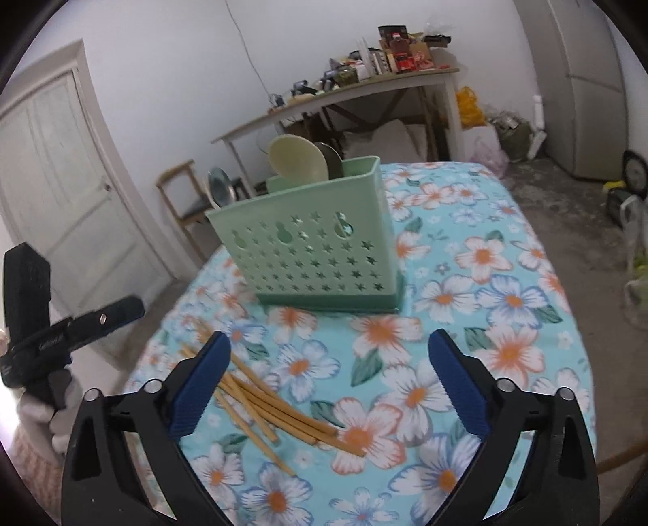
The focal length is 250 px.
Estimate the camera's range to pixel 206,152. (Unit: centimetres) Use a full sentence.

The depth of pixel 206,152 is 154.6 centimetres.

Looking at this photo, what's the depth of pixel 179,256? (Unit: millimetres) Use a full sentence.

In this image, the depth of pixel 179,256 is roughly 1439 millimetres.

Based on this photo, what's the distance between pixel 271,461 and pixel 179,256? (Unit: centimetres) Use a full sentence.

Pixel 271,461 and pixel 179,256 sit about 162.1 centimetres from each other.

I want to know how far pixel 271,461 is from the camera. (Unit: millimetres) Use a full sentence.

Pixel 271,461 has a depth from the camera of 152 millimetres.

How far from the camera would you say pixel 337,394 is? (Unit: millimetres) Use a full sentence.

The estimated depth of pixel 337,394 from the camera is 189 millimetres.

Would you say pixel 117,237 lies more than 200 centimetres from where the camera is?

nope

